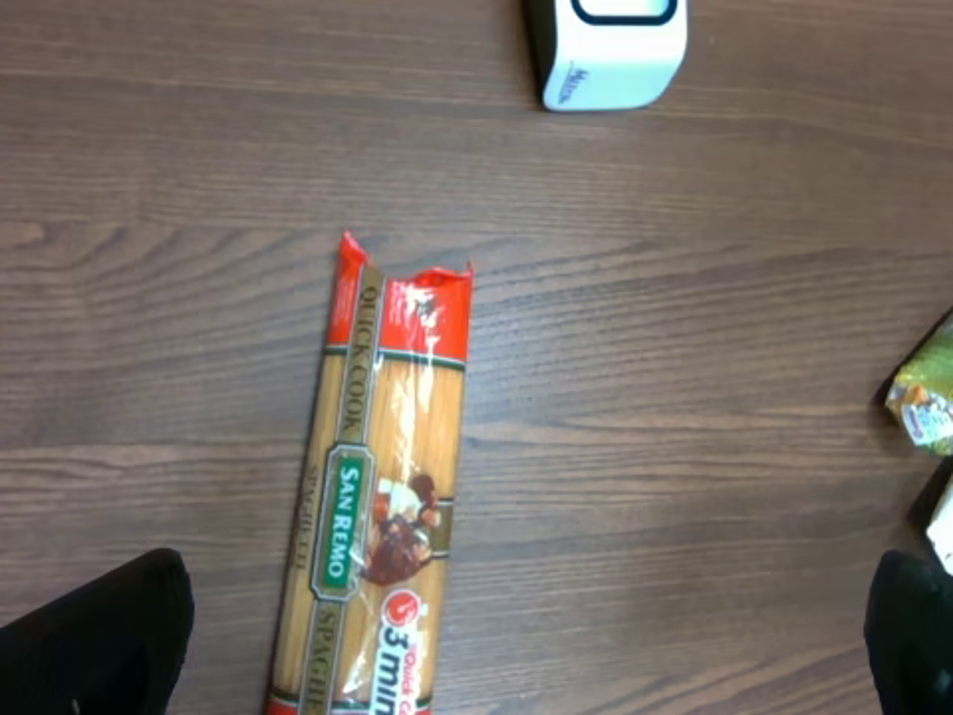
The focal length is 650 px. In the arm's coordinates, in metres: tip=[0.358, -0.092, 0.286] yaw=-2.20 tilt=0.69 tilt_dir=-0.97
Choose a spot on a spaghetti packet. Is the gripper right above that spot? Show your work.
Spaghetti packet: at (360, 626)
Where the gripper would land: (383, 506)
Offset right in the image: about -0.008 m
Offset up in the image: about -0.060 m
Image right, in the arm's axes = (cos(yaw), sin(yaw)) = (cos(-2.20), sin(-2.20)) = (-0.589, -0.808)
Image up, in the arm's axes = (-sin(yaw), cos(yaw)) = (0.808, -0.589)
Move = offset right * image right + offset up * image up = -0.008 * (-0.589, -0.808) + (-0.060) * (0.808, -0.589) = (-0.044, 0.042) m
Target = tip + move = (0.358, -0.092) + (-0.044, 0.042) = (0.314, -0.050) m
Length of the move = sqrt((-0.044)^2 + 0.042^2) = 0.061 m
Lined up (within 0.02 m)? 0.061 >= 0.02, so no
